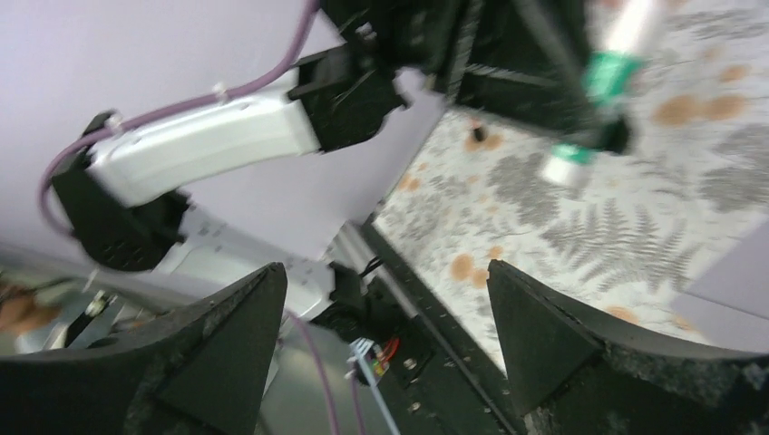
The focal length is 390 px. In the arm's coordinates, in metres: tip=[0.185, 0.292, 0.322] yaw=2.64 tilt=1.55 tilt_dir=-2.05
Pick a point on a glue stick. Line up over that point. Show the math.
Glue stick: at (623, 53)
Where the gripper would land: (677, 404)
Gap right in the picture ≈ 0.100 m (as if seen from straight overhead; perspective puts the point's pixel left of the landing spot)
Gap up in the picture ≈ 0.074 m
Picture right, in the arm's axes = (cos(yaw), sin(yaw)) = (cos(2.64), sin(2.64)) = (-0.877, 0.481)
Picture up, in the arm's axes = (-sin(yaw), cos(yaw)) = (-0.481, -0.877)
Move = gap right × picture right + gap up × picture up = 0.100 × (-0.877, 0.481) + 0.074 × (-0.481, -0.877) = (-0.123, -0.017) m
Target = tip + move = (0.185, 0.292) + (-0.123, -0.017) = (0.062, 0.275) m
Length of the move = √((-0.123)² + (-0.017)²) = 0.124 m
Lined up before the move (within 0.02 m)? 0.124 ≥ 0.02, so no
